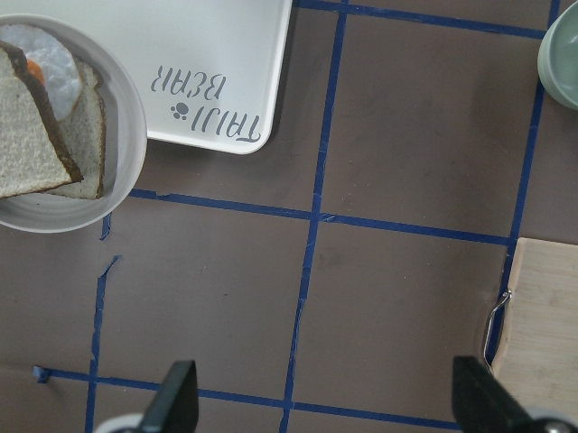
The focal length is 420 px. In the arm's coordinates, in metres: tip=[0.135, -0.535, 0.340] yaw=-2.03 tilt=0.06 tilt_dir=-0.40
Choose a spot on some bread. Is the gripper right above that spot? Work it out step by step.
Bread: at (83, 130)
Spot straight below the gripper: (304, 254)
Gap right in the picture ≈ -0.187 m
Gap up in the picture ≈ 0.128 m
Picture right, in the arm's axes = (cos(yaw), sin(yaw)) = (cos(-2.03), sin(-2.03)) = (-0.443, -0.896)
Picture up, in the arm's axes = (-sin(yaw), cos(yaw)) = (0.896, -0.443)
Move = gap right · picture right + gap up · picture up = -0.187 · (-0.443, -0.896) + 0.128 · (0.896, -0.443) = (0.198, 0.111) m
Goal = tip + move = (0.135, -0.535) + (0.198, 0.111) = (0.333, -0.424) m
Distance to move = √(0.198² + 0.111²) = 0.227 m
Lined up (within 0.02 m)? 0.227 ≥ 0.02, so no
